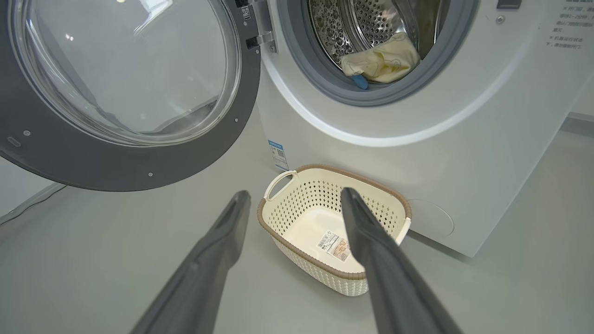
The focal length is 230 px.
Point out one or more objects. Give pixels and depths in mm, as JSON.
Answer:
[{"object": "cream-yellow clothes", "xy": [380, 61], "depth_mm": 418}, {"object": "washing machine", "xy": [417, 148], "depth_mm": 372}]

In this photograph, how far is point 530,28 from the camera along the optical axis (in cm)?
21.4

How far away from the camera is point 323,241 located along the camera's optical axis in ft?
1.754

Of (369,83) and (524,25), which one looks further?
(369,83)

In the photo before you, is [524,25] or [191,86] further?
[191,86]

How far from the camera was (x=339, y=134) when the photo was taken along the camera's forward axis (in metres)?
0.487

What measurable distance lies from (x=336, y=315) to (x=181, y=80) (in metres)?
0.515

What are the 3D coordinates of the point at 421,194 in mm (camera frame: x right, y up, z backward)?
(235, -53, -418)

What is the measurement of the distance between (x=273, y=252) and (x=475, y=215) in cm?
41.0

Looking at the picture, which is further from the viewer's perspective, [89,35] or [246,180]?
[246,180]

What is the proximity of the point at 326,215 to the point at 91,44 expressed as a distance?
1.835ft

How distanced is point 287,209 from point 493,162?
40.2 cm

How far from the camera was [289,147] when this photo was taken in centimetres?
63.3

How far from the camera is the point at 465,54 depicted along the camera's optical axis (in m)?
0.272

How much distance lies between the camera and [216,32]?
0.411 m

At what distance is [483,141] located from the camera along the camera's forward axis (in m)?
0.296

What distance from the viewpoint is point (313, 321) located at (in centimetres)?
41.3

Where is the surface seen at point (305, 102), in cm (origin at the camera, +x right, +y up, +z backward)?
(2.3, 14.4, -51.2)
